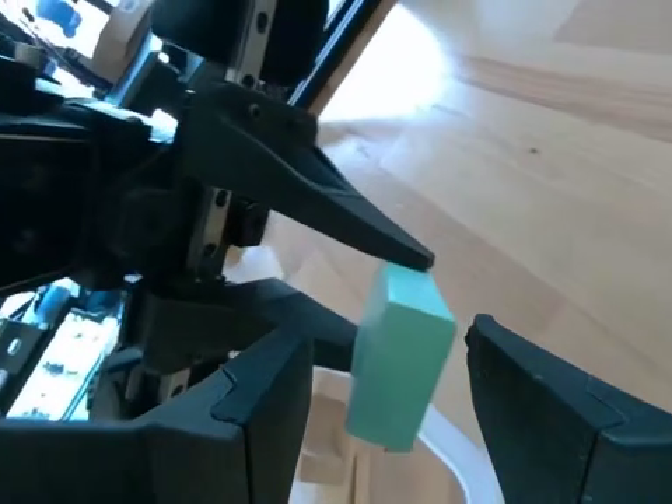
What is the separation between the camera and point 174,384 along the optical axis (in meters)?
0.171

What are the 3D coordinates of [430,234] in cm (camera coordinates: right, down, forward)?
(7.1, -1.3, 33.8)

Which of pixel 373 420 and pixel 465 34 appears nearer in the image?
pixel 373 420

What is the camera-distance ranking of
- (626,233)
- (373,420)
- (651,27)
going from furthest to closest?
(651,27) → (626,233) → (373,420)

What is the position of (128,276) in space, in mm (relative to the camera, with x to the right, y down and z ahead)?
(-75, 9, 166)

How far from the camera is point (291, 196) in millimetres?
141

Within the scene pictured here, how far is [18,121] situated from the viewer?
0.125 m

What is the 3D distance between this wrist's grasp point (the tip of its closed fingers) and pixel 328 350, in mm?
41

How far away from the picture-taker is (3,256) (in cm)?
13.0

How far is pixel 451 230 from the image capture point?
0.324 m

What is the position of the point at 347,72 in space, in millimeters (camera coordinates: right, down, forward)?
(16, -231, 583)

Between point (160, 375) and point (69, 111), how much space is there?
92 mm

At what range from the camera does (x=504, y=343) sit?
84 millimetres

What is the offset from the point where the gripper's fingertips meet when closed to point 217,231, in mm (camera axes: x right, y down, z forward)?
(-58, -28, 64)

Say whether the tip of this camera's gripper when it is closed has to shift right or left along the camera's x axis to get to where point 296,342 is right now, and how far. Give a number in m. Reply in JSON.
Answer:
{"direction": "left", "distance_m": 0.021}

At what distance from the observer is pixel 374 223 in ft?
0.452

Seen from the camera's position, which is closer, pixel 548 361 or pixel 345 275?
pixel 548 361

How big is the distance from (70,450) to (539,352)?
2.86 inches

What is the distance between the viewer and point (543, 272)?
0.255 m

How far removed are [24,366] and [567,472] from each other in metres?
2.149

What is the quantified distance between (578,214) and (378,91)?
11.91 inches

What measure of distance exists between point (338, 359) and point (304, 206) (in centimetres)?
4.9

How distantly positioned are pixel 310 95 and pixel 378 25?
4.85 inches

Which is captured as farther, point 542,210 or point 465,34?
point 465,34

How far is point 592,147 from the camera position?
0.873 ft

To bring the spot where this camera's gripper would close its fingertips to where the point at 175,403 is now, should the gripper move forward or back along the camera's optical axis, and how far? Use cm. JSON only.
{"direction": "back", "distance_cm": 4.5}

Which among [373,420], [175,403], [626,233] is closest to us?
[175,403]
